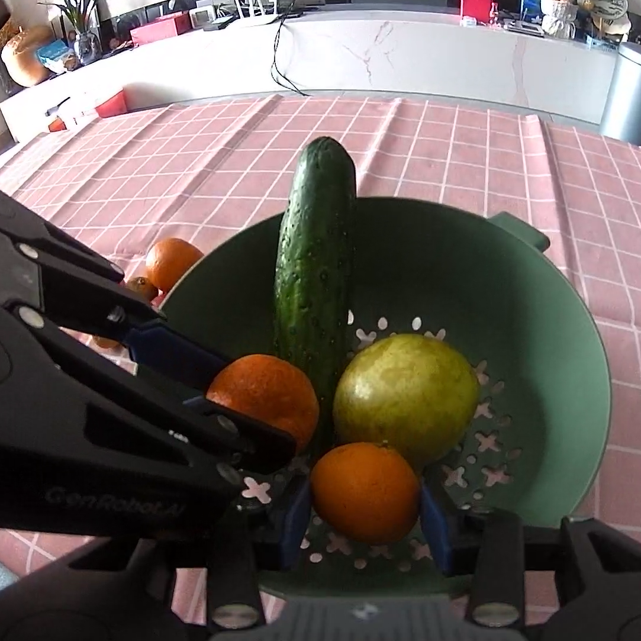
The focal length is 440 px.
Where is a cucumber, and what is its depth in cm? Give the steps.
Position in the image: (313, 263)
Endpoints: (274, 295), (350, 298)
Size in pixels = sqrt((350 - 274)^2 + (298 - 295)^2) = 76 px
Actual size: about 3.6 cm
Depth = focal length * actual size / size in pixels = 440 * 3.6 / 76 = 20.8 cm
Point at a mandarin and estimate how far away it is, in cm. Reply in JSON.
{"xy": [266, 399], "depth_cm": 16.1}
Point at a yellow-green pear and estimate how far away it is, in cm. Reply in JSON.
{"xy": [406, 399], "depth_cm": 18.0}
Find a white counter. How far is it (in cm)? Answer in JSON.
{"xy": [432, 50], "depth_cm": 124.1}
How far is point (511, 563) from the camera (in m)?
0.072
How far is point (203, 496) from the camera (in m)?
0.086
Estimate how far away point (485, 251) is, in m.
0.215
